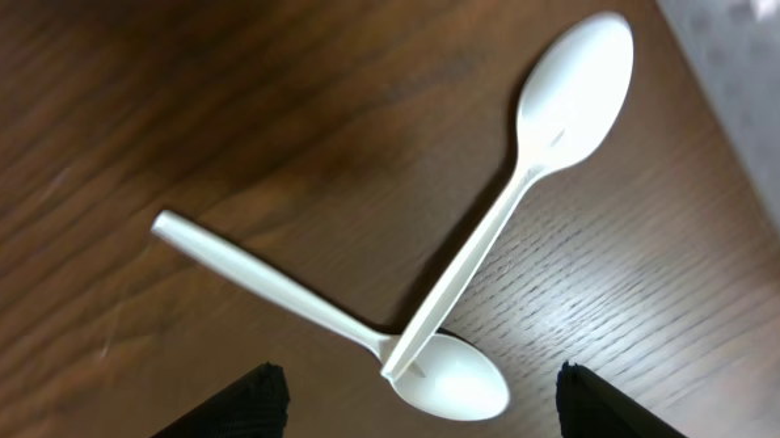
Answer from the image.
How much reach is still needed along the approach axis to get level with the spoon @ x=578, y=79?

~0.099 meters

how far left-right is the spoon @ x=578, y=79 relative to the hand

Right: 0.061 meters

